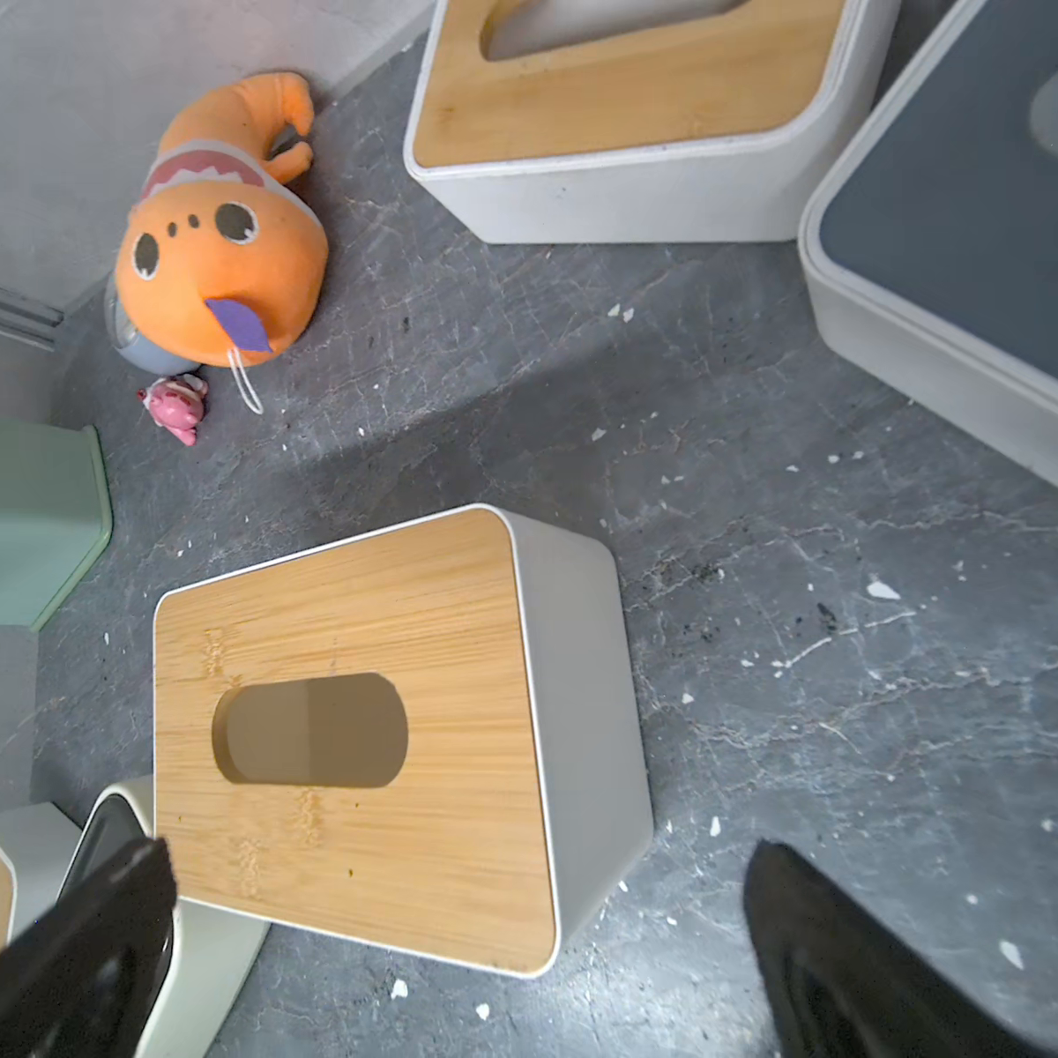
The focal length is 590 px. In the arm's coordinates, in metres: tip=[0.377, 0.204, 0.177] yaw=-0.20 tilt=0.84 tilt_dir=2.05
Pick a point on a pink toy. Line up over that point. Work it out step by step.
Pink toy: at (172, 398)
Going straight down, the gripper lands at: (720, 730)
Error right in the picture ≈ -0.362 m
Error up in the picture ≈ 0.190 m
Picture right, in the arm's axes = (cos(yaw), sin(yaw)) = (cos(-0.20), sin(-0.20)) = (0.980, -0.199)
Picture up, in the arm's axes = (-sin(yaw), cos(yaw)) = (0.199, 0.980)
Move = error right · picture right + error up · picture up = -0.362 · (0.980, -0.199) + 0.190 · (0.199, 0.980) = (-0.317, 0.258) m
Target = tip + move = (0.377, 0.204) + (-0.317, 0.258) = (0.060, 0.462) m
Distance to move = √((-0.317)² + 0.258²) = 0.409 m
Lined up already (within 0.02 m)? 0.409 ≥ 0.02, so no
